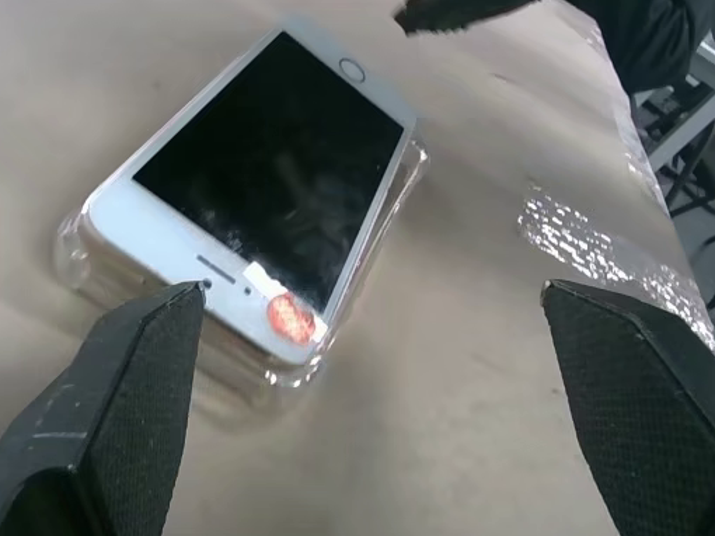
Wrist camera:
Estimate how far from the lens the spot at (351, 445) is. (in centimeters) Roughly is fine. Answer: 11
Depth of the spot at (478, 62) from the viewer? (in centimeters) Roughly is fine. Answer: 29
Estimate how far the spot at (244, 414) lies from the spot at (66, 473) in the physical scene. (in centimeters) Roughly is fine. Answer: 5
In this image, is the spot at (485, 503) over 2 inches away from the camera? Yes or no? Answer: yes
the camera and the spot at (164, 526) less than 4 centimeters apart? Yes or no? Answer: no
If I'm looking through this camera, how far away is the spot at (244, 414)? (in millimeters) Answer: 101
